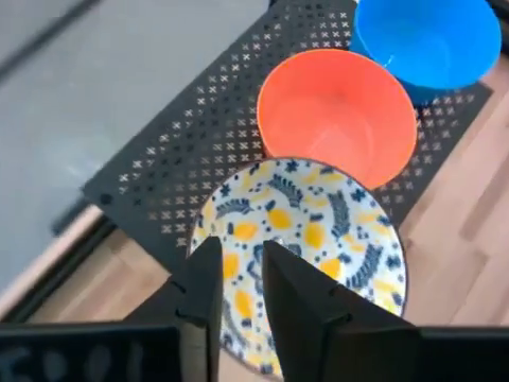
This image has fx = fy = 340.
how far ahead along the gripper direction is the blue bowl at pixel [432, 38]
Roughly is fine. I'd say 248 mm.
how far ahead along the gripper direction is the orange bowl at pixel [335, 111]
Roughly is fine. I'd say 206 mm.
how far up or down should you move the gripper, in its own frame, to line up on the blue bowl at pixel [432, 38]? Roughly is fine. For the arm to point straight at the blue bowl at pixel [432, 38], its up/down shift in gripper coordinates is 83 mm up.
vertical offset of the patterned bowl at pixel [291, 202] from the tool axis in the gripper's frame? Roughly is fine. It's 26 mm down in the gripper's frame.
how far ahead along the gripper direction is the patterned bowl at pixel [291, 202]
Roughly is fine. I'd say 112 mm.
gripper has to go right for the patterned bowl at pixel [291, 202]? Yes
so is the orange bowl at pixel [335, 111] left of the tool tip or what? No
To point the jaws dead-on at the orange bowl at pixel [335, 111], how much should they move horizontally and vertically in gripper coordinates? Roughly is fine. Move the gripper 93 mm right and 21 mm up.
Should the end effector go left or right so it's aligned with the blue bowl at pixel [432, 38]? The answer is right.
